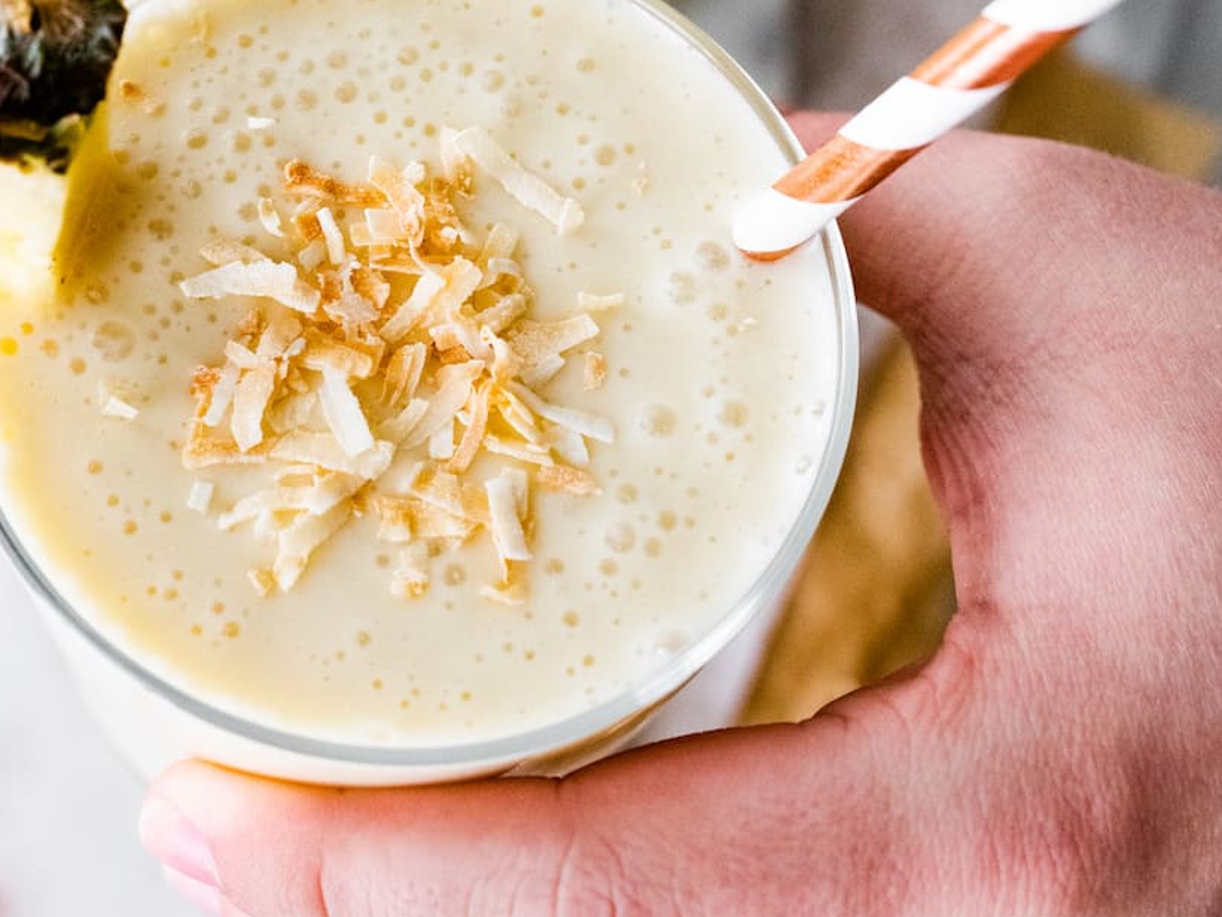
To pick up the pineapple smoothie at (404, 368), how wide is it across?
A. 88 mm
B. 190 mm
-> A
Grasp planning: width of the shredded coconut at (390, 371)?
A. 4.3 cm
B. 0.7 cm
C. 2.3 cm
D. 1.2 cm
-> A
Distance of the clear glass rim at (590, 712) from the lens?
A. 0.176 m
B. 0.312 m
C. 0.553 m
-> B
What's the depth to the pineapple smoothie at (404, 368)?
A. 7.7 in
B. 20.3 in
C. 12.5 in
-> C
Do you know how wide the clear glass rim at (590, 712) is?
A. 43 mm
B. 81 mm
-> B
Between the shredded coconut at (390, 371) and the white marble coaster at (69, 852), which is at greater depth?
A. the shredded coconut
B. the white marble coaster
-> B
